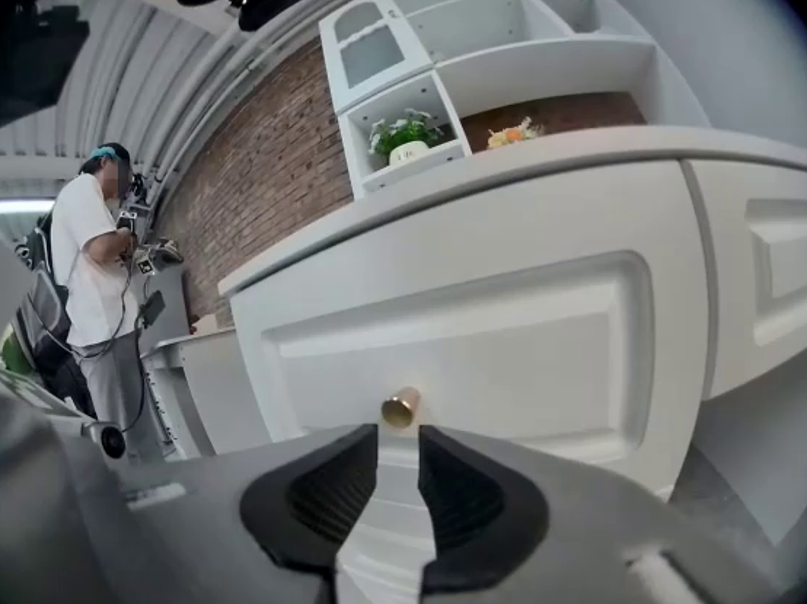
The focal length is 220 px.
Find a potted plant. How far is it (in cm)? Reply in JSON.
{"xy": [407, 137], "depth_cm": 48.2}
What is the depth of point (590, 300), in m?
0.087
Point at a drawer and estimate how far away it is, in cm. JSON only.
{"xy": [468, 351], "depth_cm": 11.6}
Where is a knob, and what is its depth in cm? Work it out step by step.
Location: (398, 408)
Edge pixels: (386, 424), (418, 392)
Size in the image = √((418 - 386)² + (424 - 392)²) = 45 px
Real size ≈ 2.7 cm
Depth = focal length · real size / size in the image = 220 · 2.7 / 45 = 13.2 cm
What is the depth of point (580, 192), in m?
0.079
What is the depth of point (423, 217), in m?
0.113
